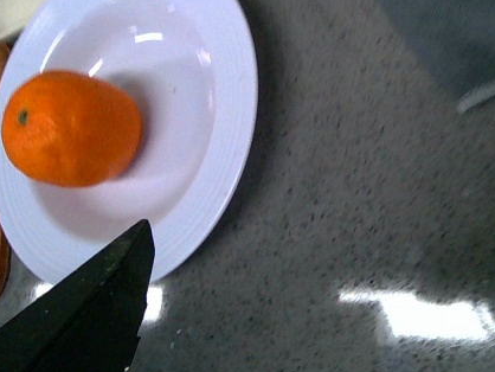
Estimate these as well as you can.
* **fingertip plane to the plate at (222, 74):** 17.4 centimeters
* **gripper tip distance to the orange:** 21.1 centimeters
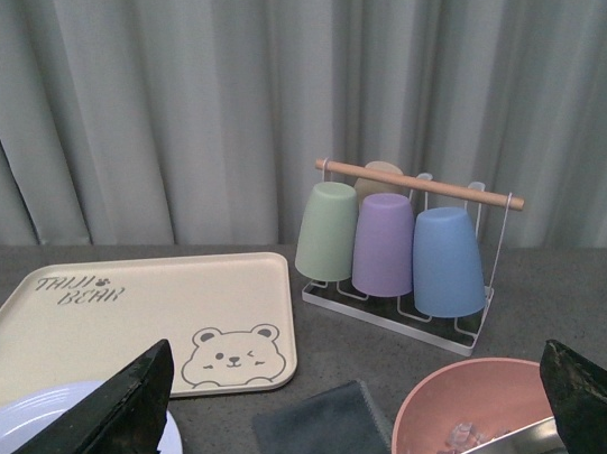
* **fingertip plane to the pink bowl at (445, 392):** 18.5 centimeters
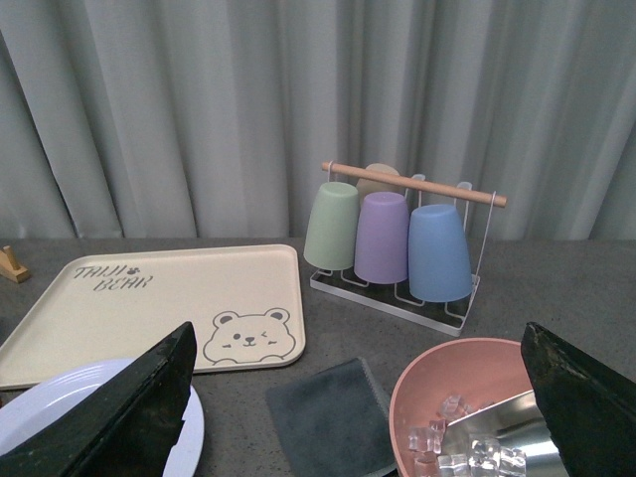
* **fingertip plane to the grey cloth at (328, 422):** 17.8 centimeters
